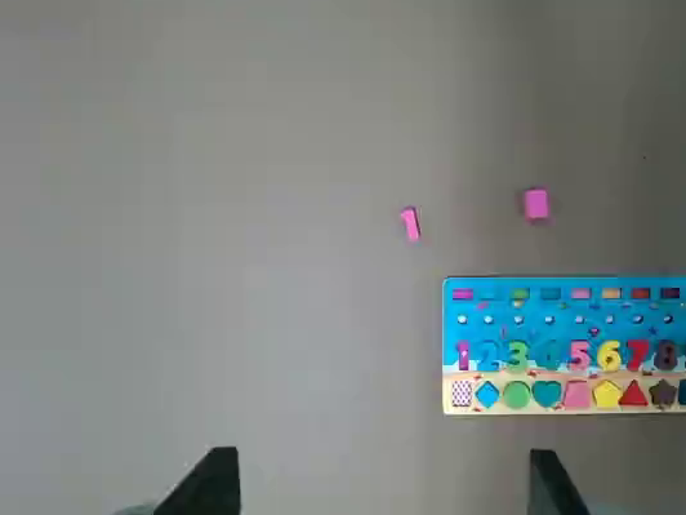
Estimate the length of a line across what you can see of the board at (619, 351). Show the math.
Real size ≈ 17.6 cm
Edge pixels: (619, 278), (619, 412)
Apparent size = 412 - 278 = 134 px
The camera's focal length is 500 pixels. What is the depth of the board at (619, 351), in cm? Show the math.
Depth = focal length × real size / apparent size = 500 × 17.6 / 134 = 65.7 cm
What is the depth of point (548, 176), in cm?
60.6
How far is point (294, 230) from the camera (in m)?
0.614
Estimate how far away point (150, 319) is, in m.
0.630
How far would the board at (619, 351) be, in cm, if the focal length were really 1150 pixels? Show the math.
Depth = focal length × real size / apparent size = 1150 × 17.6 / 134 = 151.0 cm
